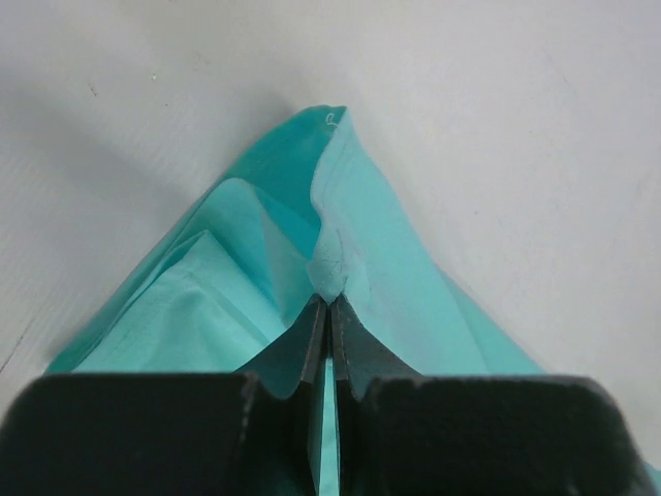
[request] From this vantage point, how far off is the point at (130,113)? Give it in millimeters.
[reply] Approximately 209 millimetres.
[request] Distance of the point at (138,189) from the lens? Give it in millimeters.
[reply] Approximately 216 millimetres.
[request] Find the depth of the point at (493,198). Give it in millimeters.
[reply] Approximately 314 millimetres.
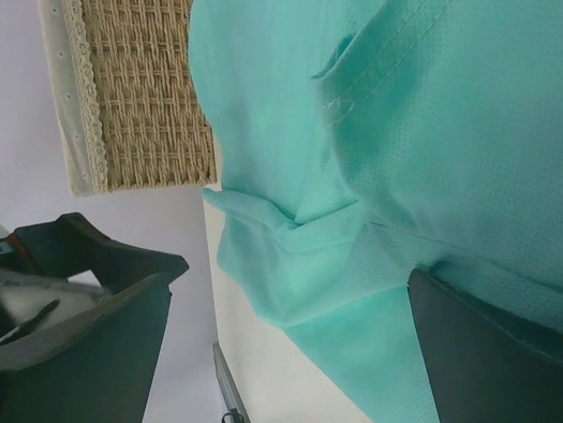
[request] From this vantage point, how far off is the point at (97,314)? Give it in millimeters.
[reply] Approximately 105 millimetres.
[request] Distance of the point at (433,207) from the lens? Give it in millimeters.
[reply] Approximately 133 millimetres.
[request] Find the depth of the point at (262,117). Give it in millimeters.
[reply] Approximately 315 millimetres.
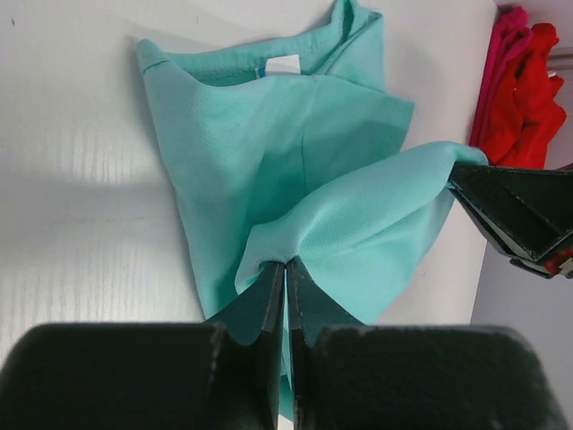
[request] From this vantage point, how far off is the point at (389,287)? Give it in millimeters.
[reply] Approximately 238 millimetres.
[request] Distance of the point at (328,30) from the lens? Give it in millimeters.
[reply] Approximately 227 millimetres.
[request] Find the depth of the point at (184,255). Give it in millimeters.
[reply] Approximately 188 millimetres.
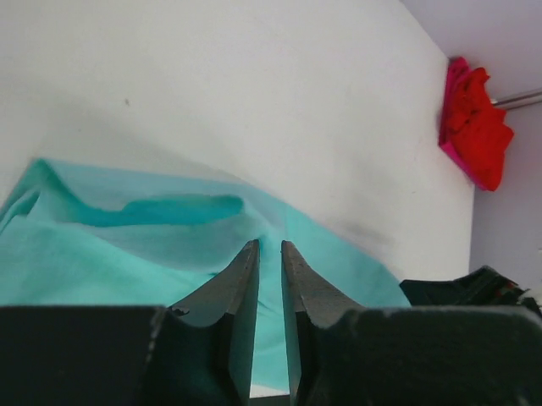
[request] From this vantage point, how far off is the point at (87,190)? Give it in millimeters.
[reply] Approximately 280 millimetres.
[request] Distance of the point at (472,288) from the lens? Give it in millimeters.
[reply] Approximately 358 millimetres.
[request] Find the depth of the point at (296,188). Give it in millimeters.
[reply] Approximately 426 millimetres.
